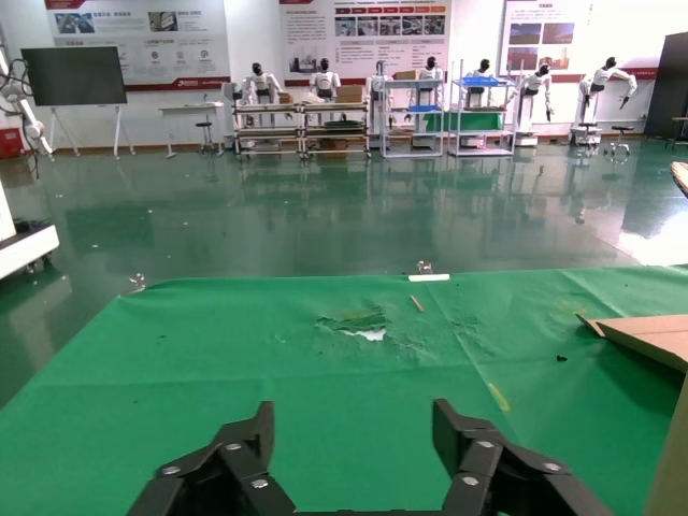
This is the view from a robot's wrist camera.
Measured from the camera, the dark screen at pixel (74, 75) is 5.15 metres away.
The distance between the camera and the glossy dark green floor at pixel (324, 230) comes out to 2.96 metres.
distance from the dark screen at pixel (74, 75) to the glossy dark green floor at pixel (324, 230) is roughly 4.36 metres
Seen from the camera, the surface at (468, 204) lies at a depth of 3.40 metres.
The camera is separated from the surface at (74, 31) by 5.03 metres.
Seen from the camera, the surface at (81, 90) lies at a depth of 5.24 metres.
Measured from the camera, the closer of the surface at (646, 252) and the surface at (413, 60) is the surface at (646, 252).
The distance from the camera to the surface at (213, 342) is 0.59 metres.
